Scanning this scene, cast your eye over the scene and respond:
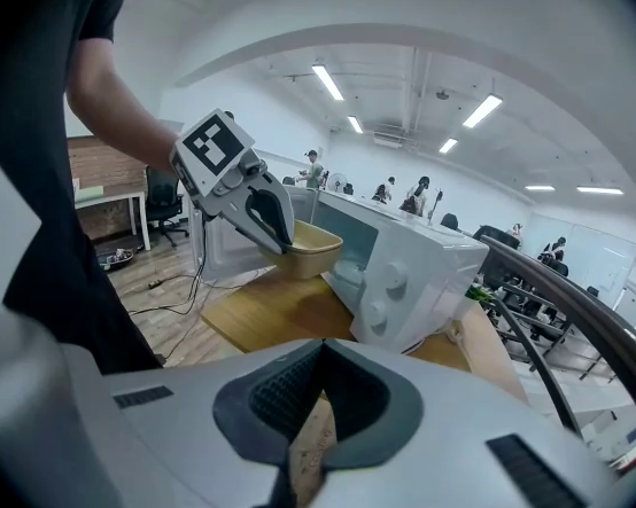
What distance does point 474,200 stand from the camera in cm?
414.4

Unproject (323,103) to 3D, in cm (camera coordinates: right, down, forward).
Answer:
(9.0, -423.1, 398.4)

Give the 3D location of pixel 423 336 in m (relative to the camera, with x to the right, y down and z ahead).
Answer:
(0.238, 0.190, 0.335)

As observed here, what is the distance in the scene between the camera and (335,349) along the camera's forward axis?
0.089 meters

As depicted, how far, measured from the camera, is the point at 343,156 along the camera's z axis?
5.640 metres

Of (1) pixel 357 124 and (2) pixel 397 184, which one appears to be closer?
(1) pixel 357 124

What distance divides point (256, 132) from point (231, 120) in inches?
157.85

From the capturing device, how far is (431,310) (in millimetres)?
265

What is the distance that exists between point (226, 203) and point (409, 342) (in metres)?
0.394

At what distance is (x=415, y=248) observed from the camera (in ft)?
0.702

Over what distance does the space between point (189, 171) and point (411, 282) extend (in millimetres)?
295

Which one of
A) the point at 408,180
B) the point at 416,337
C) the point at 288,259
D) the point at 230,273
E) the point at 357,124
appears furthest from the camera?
the point at 408,180

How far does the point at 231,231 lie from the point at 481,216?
6626mm

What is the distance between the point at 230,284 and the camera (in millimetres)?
1538

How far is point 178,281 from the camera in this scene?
1.397m

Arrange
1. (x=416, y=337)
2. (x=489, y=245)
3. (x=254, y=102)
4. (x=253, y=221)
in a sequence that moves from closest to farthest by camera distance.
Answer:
1. (x=253, y=221)
2. (x=416, y=337)
3. (x=489, y=245)
4. (x=254, y=102)

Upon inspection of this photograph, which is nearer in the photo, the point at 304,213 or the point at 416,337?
the point at 416,337

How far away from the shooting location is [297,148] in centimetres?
439.7

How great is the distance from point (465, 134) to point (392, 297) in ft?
18.774

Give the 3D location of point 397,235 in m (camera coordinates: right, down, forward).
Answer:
(0.118, -0.027, 0.241)

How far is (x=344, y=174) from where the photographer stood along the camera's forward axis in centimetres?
575.4

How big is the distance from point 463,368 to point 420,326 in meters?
0.194

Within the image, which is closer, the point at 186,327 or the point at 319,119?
the point at 186,327
